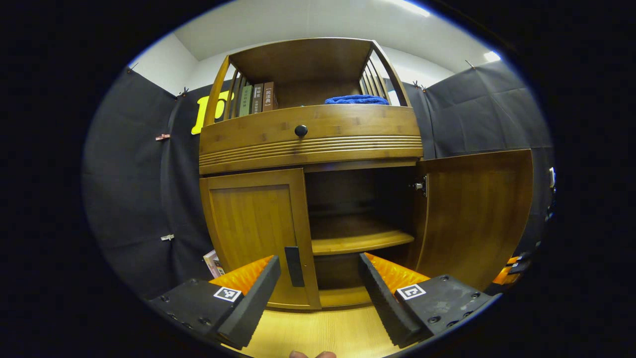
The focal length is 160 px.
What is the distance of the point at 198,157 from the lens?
0.75 metres

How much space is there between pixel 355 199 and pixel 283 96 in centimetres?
69.8

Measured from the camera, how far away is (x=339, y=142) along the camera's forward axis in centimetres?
32.9

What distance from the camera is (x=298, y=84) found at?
2.326ft

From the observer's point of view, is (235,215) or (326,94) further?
(326,94)

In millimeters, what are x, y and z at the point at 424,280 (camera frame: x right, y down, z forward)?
(74, 79, 70)

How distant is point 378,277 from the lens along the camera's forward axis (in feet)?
0.30

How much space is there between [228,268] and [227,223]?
176 mm

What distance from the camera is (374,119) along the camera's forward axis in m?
0.33

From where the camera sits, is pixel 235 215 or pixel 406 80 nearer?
pixel 235 215

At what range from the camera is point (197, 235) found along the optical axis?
75.6 cm

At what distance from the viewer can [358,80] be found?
0.70 metres

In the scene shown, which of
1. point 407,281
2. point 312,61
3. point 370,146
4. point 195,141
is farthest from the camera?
point 195,141

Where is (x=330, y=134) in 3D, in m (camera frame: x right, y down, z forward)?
(0.029, -0.114, 0.329)

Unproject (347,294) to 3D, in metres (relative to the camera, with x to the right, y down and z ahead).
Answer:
(0.111, 0.484, 0.445)

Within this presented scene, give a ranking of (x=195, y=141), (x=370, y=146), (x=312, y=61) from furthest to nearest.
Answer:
(x=195, y=141)
(x=312, y=61)
(x=370, y=146)

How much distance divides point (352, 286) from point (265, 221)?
1.559 feet

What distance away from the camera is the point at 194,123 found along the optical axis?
73.5cm

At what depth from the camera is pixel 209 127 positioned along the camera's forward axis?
33.3 centimetres

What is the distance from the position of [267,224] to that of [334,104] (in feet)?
1.16

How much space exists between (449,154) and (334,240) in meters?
1.16

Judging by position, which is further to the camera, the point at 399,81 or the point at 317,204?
the point at 317,204

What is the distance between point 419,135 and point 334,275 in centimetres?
67.7
